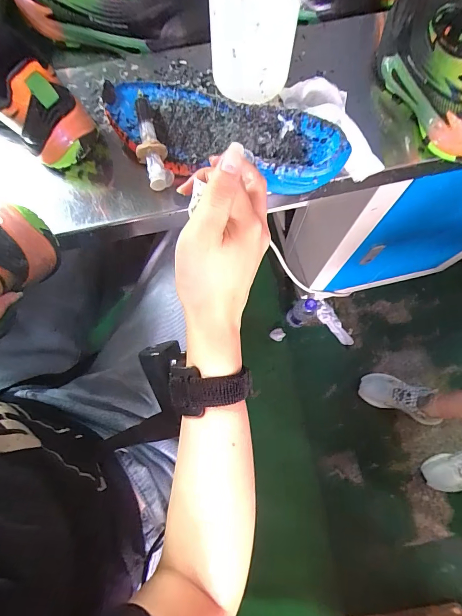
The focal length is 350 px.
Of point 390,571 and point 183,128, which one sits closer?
point 183,128

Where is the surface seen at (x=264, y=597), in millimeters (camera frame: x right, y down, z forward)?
(88, 771, 923)

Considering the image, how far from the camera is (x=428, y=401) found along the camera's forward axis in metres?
0.905

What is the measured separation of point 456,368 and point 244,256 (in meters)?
1.078

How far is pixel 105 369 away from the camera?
17.22 inches

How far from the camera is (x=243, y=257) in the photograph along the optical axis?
236mm

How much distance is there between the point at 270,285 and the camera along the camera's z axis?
3.585 ft

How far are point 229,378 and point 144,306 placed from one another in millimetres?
245

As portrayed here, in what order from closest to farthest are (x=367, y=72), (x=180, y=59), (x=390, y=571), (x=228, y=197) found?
(x=228, y=197), (x=180, y=59), (x=367, y=72), (x=390, y=571)

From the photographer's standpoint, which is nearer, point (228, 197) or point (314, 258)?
point (228, 197)

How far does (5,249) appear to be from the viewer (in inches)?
11.86

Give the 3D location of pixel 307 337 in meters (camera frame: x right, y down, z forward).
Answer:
(0.240, 0.092, 1.085)

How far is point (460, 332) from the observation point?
106.8cm

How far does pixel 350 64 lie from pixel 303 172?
25.5 centimetres

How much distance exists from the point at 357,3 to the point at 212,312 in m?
0.526

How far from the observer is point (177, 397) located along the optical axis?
255 millimetres

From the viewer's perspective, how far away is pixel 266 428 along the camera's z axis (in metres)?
1.040

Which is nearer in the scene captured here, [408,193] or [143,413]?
[143,413]

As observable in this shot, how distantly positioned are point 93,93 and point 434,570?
1304 millimetres

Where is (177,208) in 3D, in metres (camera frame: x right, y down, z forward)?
(-0.061, -0.114, 0.395)

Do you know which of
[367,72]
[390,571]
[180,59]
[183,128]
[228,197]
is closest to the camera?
[228,197]

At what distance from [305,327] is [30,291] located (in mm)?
814

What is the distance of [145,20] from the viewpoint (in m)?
0.438
